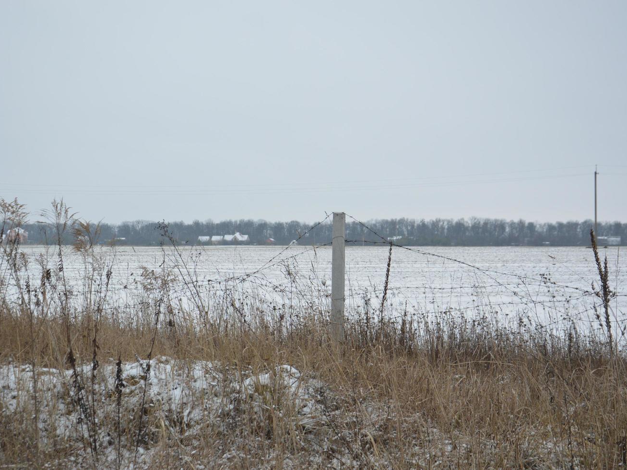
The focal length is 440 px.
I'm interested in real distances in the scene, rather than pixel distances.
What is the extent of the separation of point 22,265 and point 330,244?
12.7 ft

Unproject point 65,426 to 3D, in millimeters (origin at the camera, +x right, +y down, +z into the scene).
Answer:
(-1669, 1290, 2982)

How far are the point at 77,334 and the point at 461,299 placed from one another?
1128 cm

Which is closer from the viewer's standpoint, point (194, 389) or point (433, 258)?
point (194, 389)

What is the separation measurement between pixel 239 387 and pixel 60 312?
3.51m

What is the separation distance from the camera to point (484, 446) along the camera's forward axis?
2.87 meters

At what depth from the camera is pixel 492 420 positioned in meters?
3.28

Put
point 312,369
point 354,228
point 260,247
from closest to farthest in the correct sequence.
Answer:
point 312,369 → point 354,228 → point 260,247

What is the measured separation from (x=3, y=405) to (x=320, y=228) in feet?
27.0

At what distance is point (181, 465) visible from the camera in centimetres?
265

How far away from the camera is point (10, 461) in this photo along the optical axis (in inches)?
102

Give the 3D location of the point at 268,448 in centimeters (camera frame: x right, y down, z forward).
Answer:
(-30, 143, 296)

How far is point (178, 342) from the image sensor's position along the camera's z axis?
14.9 ft

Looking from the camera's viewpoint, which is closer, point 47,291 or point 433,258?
point 47,291

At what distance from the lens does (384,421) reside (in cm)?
323

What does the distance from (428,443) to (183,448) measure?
1.61m

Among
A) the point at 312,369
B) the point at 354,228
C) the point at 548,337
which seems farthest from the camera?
the point at 354,228

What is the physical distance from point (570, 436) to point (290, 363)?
7.92ft

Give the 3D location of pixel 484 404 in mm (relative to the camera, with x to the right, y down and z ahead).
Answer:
(1372, 1355, 3504)

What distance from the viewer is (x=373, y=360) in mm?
4374

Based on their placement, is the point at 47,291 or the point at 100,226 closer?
the point at 100,226

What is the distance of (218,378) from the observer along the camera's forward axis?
3.63m

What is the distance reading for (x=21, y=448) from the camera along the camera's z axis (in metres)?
2.75
